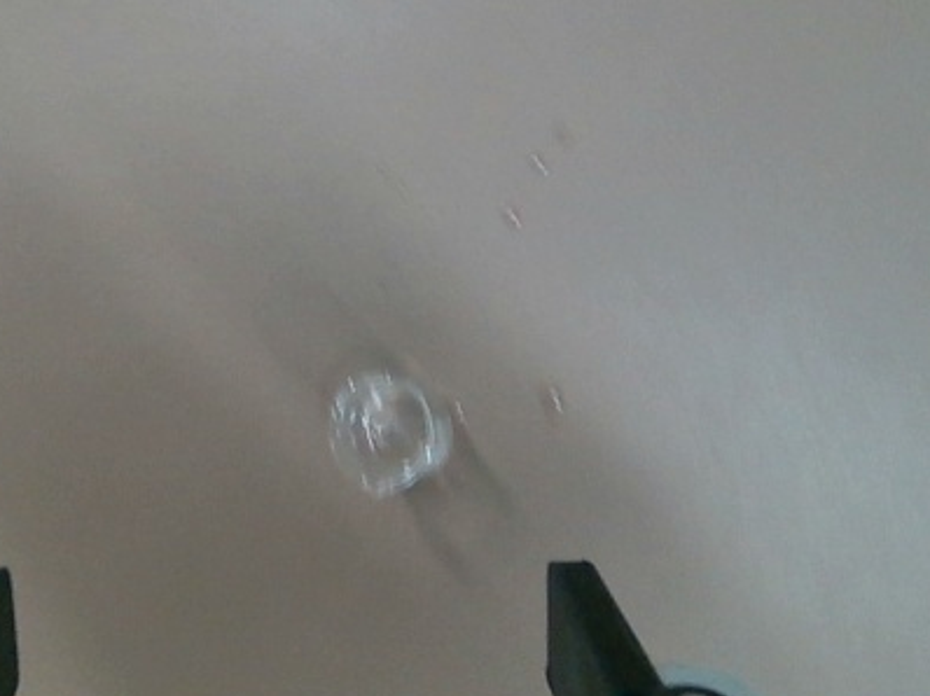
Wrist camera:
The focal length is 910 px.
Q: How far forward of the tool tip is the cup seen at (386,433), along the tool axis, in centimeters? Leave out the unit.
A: 29.9
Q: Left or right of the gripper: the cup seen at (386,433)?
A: right
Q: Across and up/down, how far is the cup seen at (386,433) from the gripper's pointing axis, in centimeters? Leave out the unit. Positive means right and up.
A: 3.5, -7.2
